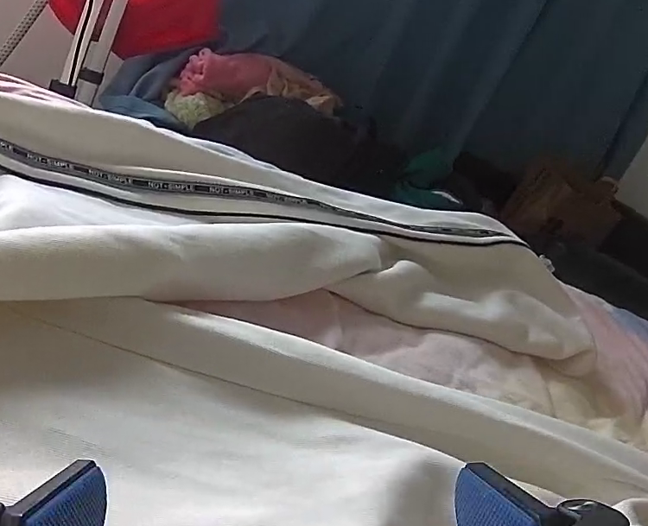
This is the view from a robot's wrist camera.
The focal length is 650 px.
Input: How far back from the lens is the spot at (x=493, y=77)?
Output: About 1.82 metres from the camera.
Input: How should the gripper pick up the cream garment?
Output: Pinch a raised fold of the fabric gently and lift slowly so that it doesn't snag or drag other cloth along.
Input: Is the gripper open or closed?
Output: The gripper is open, with a wide gap between its two fingers.
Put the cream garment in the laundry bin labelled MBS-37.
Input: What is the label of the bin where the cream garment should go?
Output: MBS-37
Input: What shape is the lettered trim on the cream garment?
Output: It is a long, narrow strip.
